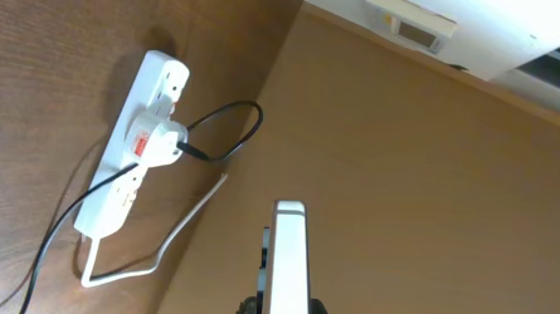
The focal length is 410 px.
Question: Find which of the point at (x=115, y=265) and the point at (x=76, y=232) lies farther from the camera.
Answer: the point at (x=115, y=265)

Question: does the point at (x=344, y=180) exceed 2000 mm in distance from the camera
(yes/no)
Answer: no

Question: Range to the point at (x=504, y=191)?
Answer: about 690 mm

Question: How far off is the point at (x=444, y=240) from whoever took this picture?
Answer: about 712 mm

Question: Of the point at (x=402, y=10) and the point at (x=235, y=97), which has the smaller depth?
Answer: the point at (x=402, y=10)

